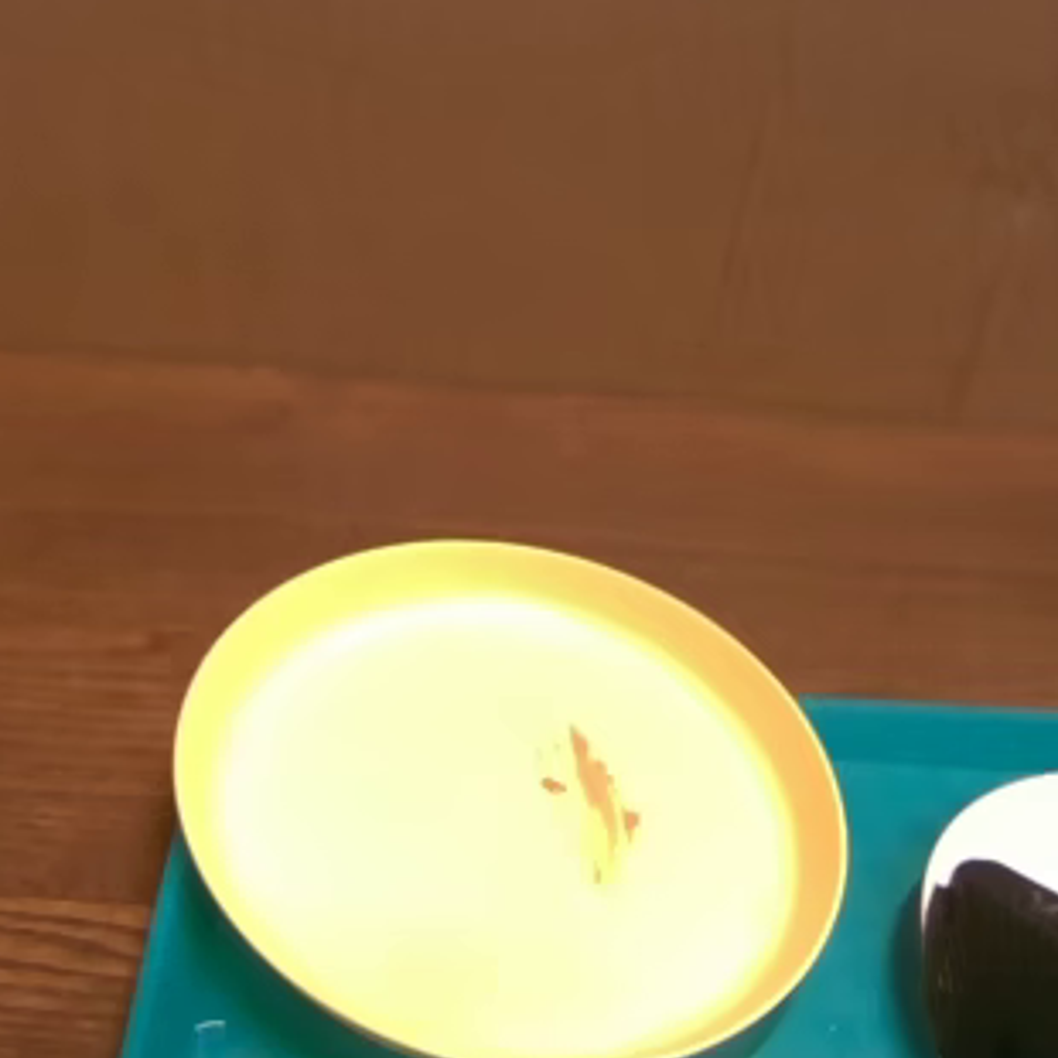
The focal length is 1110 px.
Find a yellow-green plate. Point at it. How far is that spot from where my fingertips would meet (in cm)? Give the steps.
Where the fingertips would meet: at (382, 910), depth: about 9.5 cm
Yellow-green plate: at (513, 810), depth: about 31.6 cm
Ahead = object depth - fingertip depth = 31.6 - 9.5 = 22.1 cm
Right of the fingertips: about 3.5 cm
Down from the fingertips: about 5.0 cm
Straight-line distance = sqrt(ahead^2 + right^2 + down^2) = sqrt(22.1^2 + 3.5^2 + 5.0^2) = 22.9 cm
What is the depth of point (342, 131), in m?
0.55
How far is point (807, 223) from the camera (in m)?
0.57
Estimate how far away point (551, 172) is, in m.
0.56
